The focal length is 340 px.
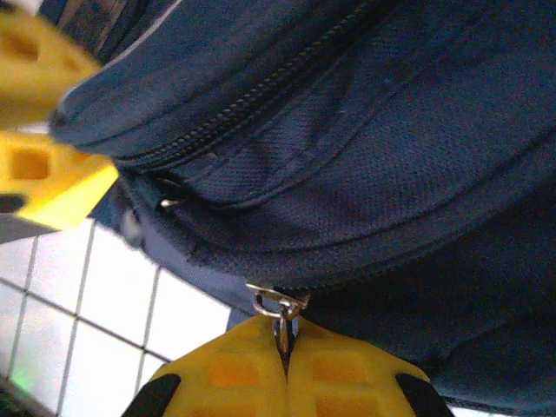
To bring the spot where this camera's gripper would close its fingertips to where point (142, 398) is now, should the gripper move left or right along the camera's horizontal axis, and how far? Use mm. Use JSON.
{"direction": "left", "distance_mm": 25}

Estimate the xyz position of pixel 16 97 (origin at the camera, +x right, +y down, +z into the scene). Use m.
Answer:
(-0.091, -0.040, 0.119)

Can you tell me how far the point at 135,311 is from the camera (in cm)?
30.2

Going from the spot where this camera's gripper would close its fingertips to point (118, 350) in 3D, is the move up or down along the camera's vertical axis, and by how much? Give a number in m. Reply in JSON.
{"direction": "down", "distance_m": 0.090}

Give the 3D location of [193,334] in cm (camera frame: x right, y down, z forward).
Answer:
(-6.6, 9.6, 26.8)

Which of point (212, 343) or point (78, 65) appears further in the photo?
point (78, 65)

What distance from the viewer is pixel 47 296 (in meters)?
0.367

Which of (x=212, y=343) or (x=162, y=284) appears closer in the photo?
(x=212, y=343)

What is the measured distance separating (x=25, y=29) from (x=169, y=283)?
0.211m

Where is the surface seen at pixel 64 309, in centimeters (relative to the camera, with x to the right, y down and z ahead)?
(-22.0, 10.1, 35.0)

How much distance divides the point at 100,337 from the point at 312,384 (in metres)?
0.323

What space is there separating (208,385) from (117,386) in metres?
0.298

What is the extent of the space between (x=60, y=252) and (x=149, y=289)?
142 mm

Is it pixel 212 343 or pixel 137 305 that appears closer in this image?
pixel 212 343

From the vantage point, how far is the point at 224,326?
0.255 m

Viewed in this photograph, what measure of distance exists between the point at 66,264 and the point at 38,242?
0.060 meters

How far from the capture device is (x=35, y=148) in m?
0.101

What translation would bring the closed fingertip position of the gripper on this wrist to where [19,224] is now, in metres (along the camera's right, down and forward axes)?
(-0.084, -0.030, 0.014)

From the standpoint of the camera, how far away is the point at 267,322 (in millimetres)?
87

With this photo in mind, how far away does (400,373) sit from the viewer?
63mm

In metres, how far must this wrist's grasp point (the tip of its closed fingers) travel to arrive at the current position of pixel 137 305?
0.247

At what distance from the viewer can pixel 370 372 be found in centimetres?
6.4

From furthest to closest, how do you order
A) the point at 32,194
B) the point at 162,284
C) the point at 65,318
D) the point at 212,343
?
the point at 65,318
the point at 162,284
the point at 32,194
the point at 212,343

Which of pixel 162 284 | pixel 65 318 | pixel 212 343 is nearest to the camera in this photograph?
pixel 212 343

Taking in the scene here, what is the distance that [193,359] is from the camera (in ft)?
0.228

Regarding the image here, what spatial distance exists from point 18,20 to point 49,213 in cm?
6.4

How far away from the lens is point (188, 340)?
270mm
